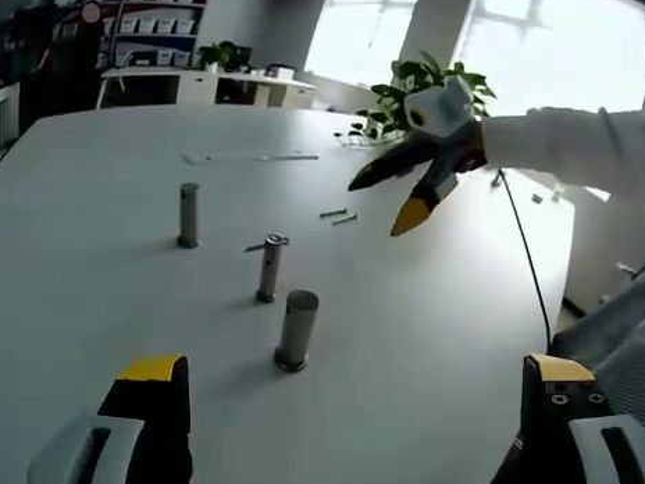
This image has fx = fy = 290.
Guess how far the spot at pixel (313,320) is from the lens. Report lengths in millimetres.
179
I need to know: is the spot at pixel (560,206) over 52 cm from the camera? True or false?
true
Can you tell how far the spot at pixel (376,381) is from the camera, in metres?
0.21
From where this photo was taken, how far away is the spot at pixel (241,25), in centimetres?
399
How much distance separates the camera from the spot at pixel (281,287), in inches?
11
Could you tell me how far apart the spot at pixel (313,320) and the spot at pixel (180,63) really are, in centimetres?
522
